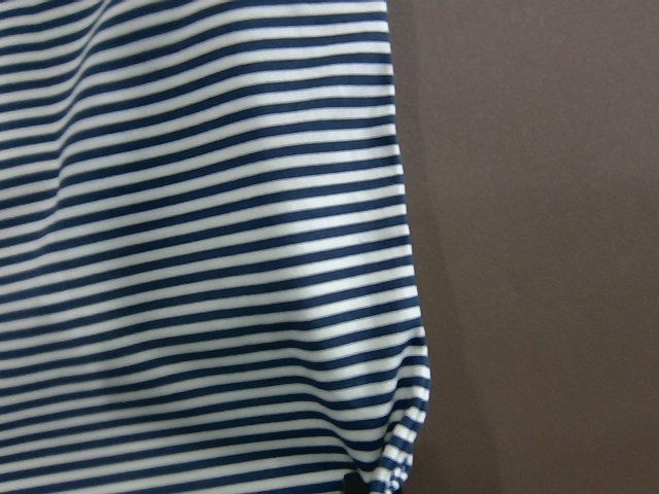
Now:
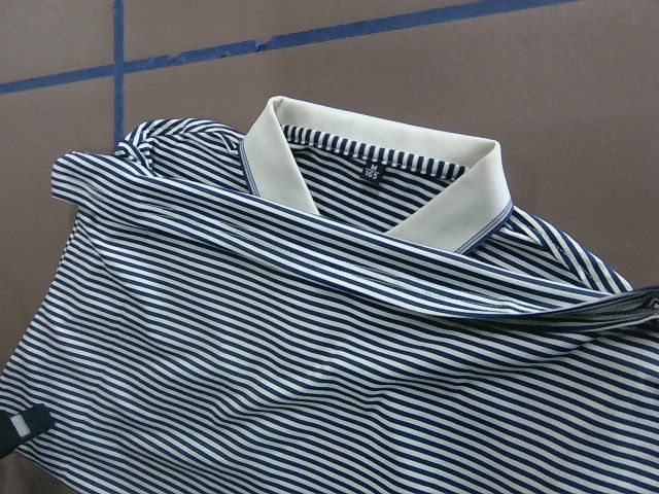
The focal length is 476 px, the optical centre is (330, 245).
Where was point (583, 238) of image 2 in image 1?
out of view
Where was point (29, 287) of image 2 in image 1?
out of view
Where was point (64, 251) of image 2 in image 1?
out of view
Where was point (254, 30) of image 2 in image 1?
out of view
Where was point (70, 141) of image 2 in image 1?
out of view
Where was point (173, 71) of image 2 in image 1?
out of view
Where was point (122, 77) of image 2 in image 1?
out of view
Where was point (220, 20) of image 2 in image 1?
out of view
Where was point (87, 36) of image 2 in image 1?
out of view
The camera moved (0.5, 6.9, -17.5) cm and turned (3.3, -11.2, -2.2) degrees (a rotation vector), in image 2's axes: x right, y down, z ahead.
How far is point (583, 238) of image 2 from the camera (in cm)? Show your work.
In image 1: out of view, so can't triangulate
Depth by eye ≈ 28.6 cm
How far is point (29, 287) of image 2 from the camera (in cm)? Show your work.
In image 1: out of view, so can't triangulate
Depth by eye ≈ 40.7 cm
